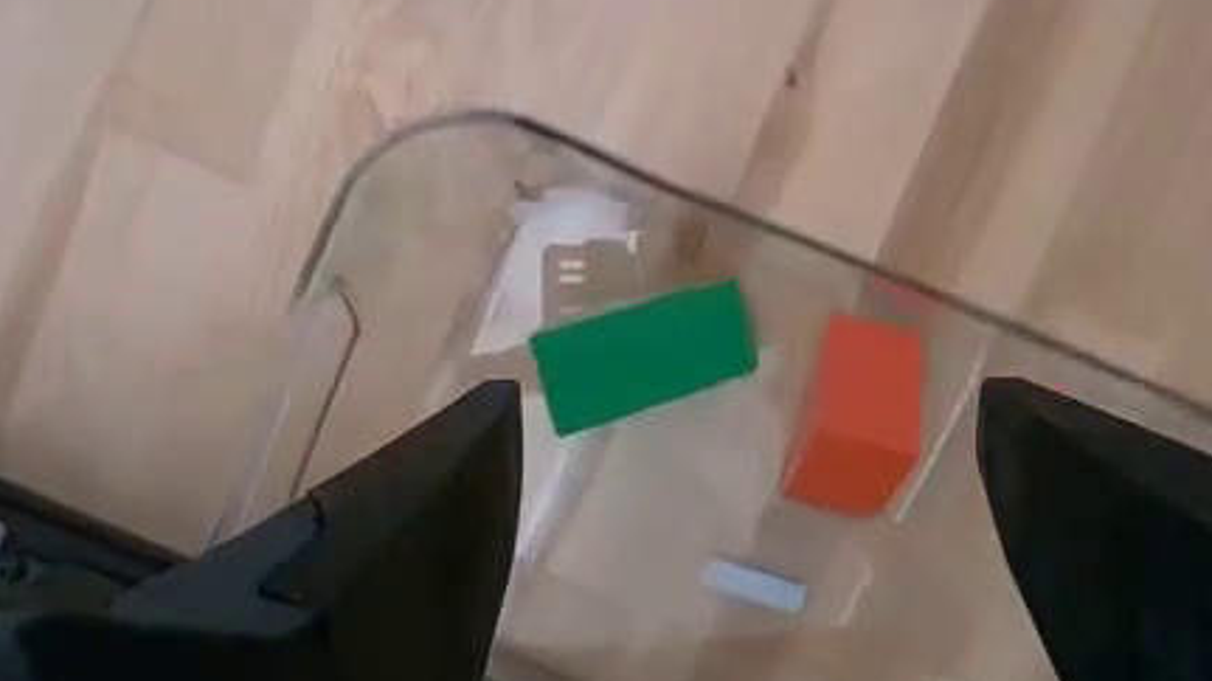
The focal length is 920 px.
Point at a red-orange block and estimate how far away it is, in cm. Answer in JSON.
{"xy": [859, 409], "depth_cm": 25.3}
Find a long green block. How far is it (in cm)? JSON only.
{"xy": [642, 355], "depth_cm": 26.4}
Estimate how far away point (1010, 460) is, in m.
0.095
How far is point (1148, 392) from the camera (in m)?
0.285
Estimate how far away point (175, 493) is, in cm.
29.0
